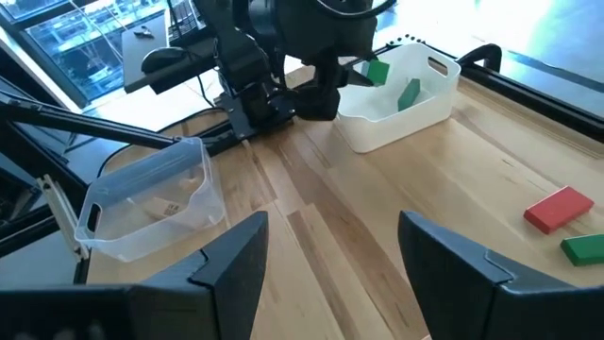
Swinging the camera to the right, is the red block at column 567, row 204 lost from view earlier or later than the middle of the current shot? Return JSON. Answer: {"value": "later"}
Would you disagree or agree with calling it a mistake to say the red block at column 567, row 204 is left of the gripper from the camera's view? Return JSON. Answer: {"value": "agree"}
